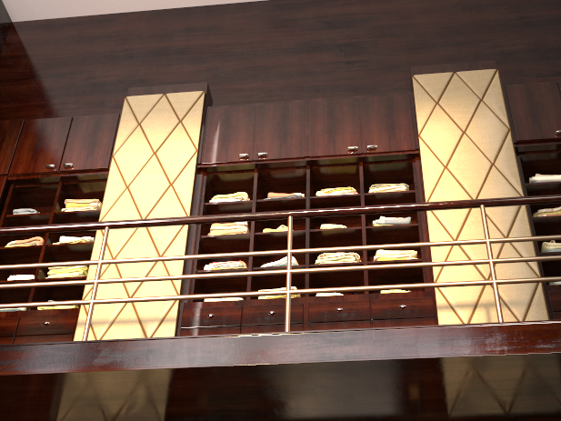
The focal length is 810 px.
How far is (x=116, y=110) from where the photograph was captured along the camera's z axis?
6.43 meters

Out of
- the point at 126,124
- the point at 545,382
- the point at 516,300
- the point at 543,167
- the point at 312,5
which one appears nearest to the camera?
the point at 545,382

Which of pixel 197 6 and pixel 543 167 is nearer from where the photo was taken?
pixel 543 167

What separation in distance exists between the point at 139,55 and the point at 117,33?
1.29 feet

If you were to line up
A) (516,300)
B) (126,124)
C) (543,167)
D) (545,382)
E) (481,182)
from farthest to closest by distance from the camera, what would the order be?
(126,124) → (543,167) → (481,182) → (516,300) → (545,382)

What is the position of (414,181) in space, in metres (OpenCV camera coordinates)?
(0.87, -0.19, 5.26)

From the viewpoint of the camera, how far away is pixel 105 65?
6.80 meters

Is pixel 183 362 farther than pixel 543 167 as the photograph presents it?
No

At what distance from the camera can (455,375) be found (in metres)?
3.62

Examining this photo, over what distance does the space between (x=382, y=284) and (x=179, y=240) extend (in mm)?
1307

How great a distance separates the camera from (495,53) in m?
6.28

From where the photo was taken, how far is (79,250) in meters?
5.37

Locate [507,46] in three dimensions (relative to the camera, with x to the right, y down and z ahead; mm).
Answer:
(1786, -1286, 6307)

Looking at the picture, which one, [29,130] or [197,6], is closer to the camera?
[29,130]

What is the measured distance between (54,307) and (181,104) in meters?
1.73

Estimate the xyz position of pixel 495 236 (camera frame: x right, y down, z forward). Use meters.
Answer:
(1.28, 0.16, 4.75)

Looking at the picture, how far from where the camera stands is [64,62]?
690 centimetres

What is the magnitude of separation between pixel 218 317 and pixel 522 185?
2102mm

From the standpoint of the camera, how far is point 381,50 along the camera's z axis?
6472mm

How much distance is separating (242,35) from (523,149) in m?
2.68

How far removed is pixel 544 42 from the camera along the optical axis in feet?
20.6

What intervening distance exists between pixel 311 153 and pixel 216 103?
4.01 ft

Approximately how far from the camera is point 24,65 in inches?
273
